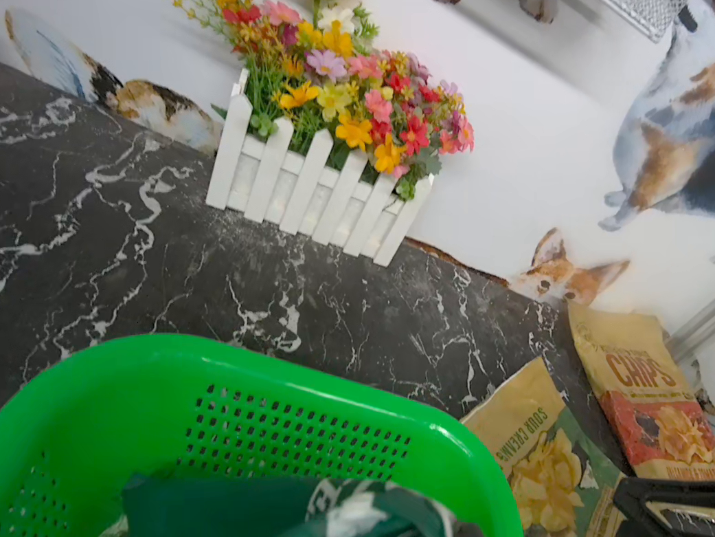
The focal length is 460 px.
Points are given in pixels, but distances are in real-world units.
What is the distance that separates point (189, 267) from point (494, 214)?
36.2cm

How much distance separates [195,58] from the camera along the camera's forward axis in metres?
0.531

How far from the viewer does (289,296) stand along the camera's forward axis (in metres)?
0.464

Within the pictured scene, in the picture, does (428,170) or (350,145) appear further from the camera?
(428,170)

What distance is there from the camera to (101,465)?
27.0cm

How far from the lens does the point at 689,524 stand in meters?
0.206

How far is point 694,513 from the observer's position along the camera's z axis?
20.6 cm

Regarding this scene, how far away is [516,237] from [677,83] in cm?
25.4

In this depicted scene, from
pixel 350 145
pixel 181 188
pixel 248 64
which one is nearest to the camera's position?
pixel 350 145

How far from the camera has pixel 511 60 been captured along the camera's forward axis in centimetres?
47.8

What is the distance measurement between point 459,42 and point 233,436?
405 mm

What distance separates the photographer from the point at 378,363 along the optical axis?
0.447 meters

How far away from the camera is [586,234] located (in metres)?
0.594

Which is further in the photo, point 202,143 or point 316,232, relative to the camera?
point 202,143

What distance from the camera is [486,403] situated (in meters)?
0.439

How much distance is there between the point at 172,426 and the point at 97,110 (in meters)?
0.378

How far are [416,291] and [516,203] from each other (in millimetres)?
174

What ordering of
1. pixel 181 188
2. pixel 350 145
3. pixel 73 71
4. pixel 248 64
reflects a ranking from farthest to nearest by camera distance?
pixel 73 71
pixel 181 188
pixel 248 64
pixel 350 145

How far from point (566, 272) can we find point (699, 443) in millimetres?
278

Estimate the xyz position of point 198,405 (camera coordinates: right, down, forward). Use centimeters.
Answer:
(-8.6, 7.3, 28.4)

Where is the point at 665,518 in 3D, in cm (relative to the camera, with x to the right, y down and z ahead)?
(15.9, 12.3, 20.9)

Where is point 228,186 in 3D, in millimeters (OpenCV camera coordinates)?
(-119, -74, 490)

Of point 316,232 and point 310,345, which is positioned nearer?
point 310,345
